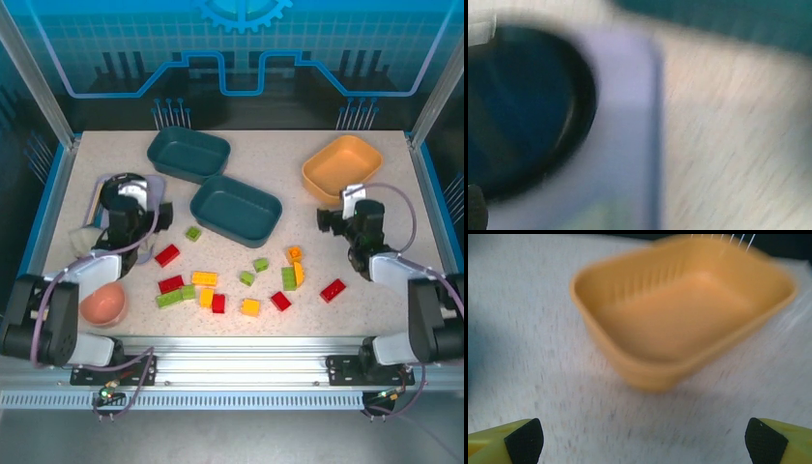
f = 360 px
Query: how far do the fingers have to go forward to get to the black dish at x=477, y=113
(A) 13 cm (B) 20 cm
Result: (A) 13 cm
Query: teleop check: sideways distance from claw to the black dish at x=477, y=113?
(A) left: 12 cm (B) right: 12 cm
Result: (A) left: 12 cm
